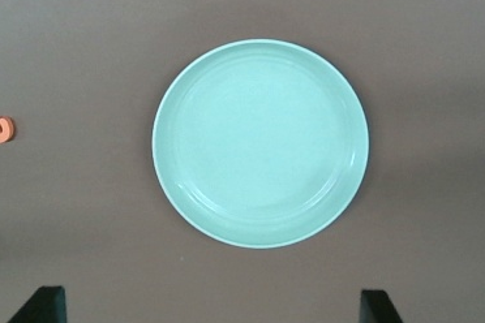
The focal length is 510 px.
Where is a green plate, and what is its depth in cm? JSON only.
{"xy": [261, 138], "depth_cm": 48.5}
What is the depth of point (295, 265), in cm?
51.4
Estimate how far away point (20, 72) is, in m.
0.479
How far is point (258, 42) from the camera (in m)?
0.447
